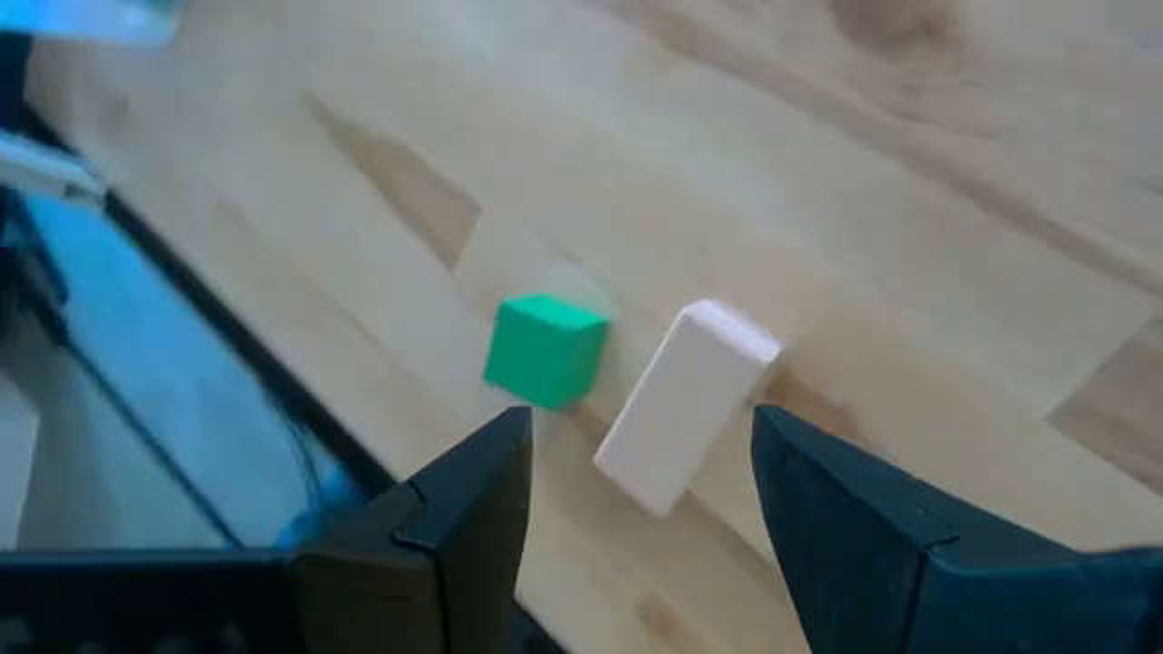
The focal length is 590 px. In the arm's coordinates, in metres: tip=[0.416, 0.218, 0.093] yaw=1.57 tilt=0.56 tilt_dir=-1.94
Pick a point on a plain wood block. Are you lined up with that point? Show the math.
Plain wood block: at (716, 355)
Going straight down, the gripper lands at: (749, 362)
Offset right in the picture ≈ -0.009 m
Offset up in the picture ≈ 0.001 m
Picture right, in the arm's axes = (cos(yaw), sin(yaw)) = (cos(1.57), sin(1.57)) = (0.001, 1.000)
Picture up, in the arm's axes = (-sin(yaw), cos(yaw)) = (-1.000, 0.001)
Move = offset right × picture right + offset up × picture up = -0.009 × (0.001, 1.000) + 0.001 × (-1.000, 0.001) = (-0.001, -0.009) m
Target = tip + move = (0.416, 0.218) + (-0.001, -0.009) = (0.415, 0.209) m
Length of the move = √((-0.001)² + (-0.009)²) = 0.009 m
Lined up (within 0.02 m)? 0.009 < 0.02, so yes
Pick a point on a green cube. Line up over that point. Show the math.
Green cube: at (547, 333)
Going straight down, the gripper lands at: (749, 362)
Offset right in the picture ≈ -0.065 m
Offset up in the picture ≈ 0.003 m
Picture right, in the arm's axes = (cos(yaw), sin(yaw)) = (cos(1.57), sin(1.57)) = (0.001, 1.000)
Picture up, in the arm's axes = (-sin(yaw), cos(yaw)) = (-1.000, 0.001)
Move = offset right × picture right + offset up × picture up = -0.065 × (0.001, 1.000) + 0.003 × (-1.000, 0.001) = (-0.003, -0.065) m
Target = tip + move = (0.416, 0.218) + (-0.003, -0.065) = (0.413, 0.153) m
Length of the move = √((-0.003)² + (-0.065)²) = 0.065 m
Lined up to begin with (within 0.02 m)? 0.065 ≥ 0.02, so no
